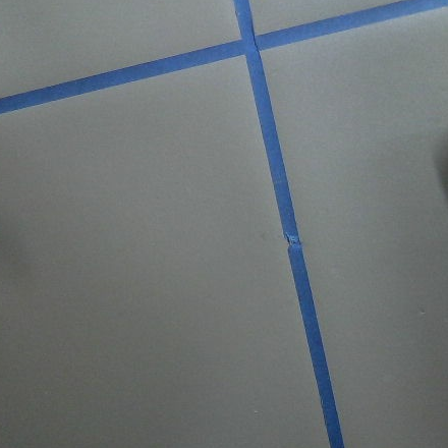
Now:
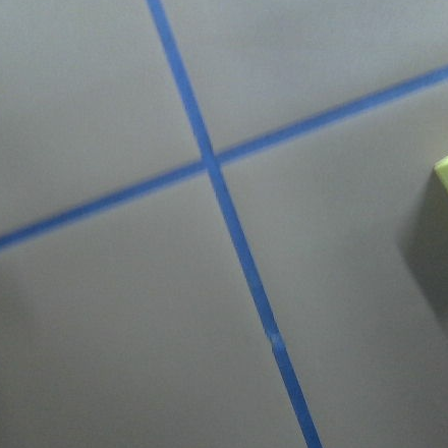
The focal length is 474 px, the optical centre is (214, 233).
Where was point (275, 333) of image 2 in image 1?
[293, 234]
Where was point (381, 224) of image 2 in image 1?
[420, 134]
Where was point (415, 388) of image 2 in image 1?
[428, 307]
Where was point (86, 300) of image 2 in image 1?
[99, 176]
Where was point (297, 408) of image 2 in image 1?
[305, 313]
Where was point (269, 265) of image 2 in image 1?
[297, 162]
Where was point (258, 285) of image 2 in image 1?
[282, 182]
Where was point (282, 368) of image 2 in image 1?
[295, 270]
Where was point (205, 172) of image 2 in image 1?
[242, 53]
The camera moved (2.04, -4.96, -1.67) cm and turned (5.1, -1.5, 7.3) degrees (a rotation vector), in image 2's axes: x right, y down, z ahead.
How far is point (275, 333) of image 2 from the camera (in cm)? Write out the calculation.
In image 1: (293, 234)
Lens distortion: small
Corrected for the turn = (293, 234) rotated by (-5.1, 1.5, -7.3) degrees = (308, 265)
Disparity in y = 265 − 333 = -68 px
Pixels from centre = 265 − 233 = 32 px
Depth = (focal length × move down − pixels from centre × move ahead) ÷ disparity = (474 × (-4.96) − 32 × (-1.67)) ÷ (-68) = (-2351.04 − (-53.44)) ÷ (-68) = -2297.6 ÷ (-68) = 33.8 cm
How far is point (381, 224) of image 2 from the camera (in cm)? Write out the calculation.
In image 1: (420, 134)
Lens distortion: small
Corrected for the turn = (420, 134) rotated by (-5.1, 1.5, -7.3) degrees = (420, 151)
Disparity in y = 151 − 224 = -73 px
Pixels from centre = 151 − 233 = -82 px
Depth = (focal length × move down − pixels from centre × move ahead) ÷ disparity = (474 × (-4.96) − (-82) × (-1.67)) ÷ (-73) = (-2351.04 − 136.94) ÷ (-73) = -2487.98 ÷ (-73) = 34.1 cm
